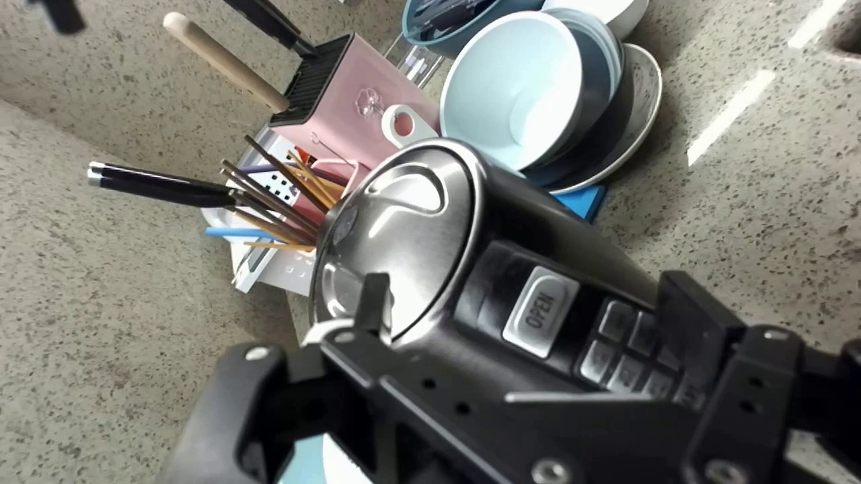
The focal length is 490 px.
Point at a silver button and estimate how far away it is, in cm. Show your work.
Position in the image: (548, 293)
Edge pixels: (522, 348), (557, 273)
Size in pixels = √((557 - 522)² + (348 - 273)²) = 83 px
True size ≈ 2.9 cm
Distance = focal length × true size / size in pixels = 490 × 2.9 / 83 = 17.1 cm
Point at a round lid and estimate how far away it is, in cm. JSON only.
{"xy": [399, 229], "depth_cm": 21.8}
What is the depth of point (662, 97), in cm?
46.2
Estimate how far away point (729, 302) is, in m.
0.347
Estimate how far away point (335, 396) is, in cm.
11.4
